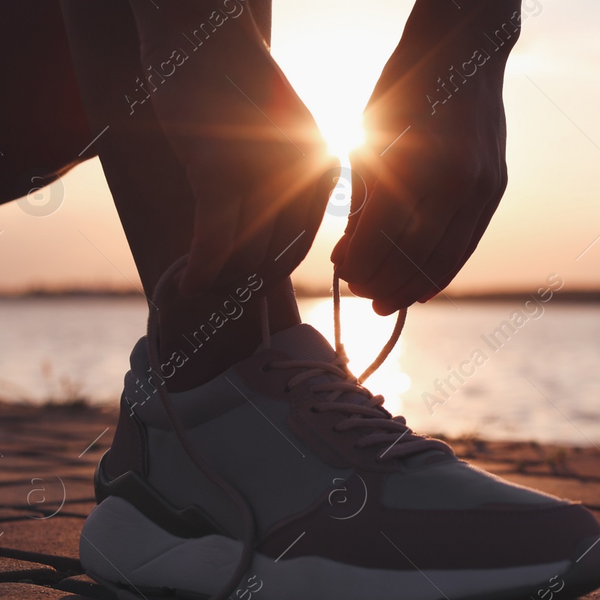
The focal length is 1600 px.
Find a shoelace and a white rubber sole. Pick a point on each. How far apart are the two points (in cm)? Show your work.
Shoelace: pixel (331, 402), depth: about 82.8 cm
White rubber sole: pixel (283, 577), depth: about 78.6 cm
Offset in the image plane: about 8.7 cm
Depth offset = 82.8 - 78.6 = 4.2 cm
Distance = sqrt(offset in the image plane^2 + depth offset^2) = sqrt(8.7^2 + 4.2^2) = 9.7 cm
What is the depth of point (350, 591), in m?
0.768
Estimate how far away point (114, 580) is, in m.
0.829
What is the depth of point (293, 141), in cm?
75.3
